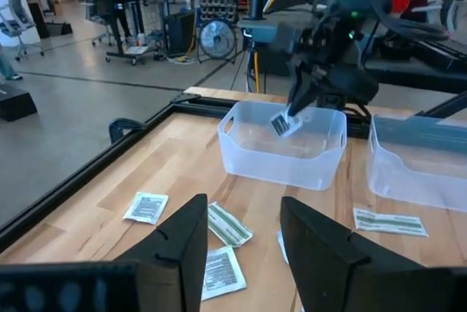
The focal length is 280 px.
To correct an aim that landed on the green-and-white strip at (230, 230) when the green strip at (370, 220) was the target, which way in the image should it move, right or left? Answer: right
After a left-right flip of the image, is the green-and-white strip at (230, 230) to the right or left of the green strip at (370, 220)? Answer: right
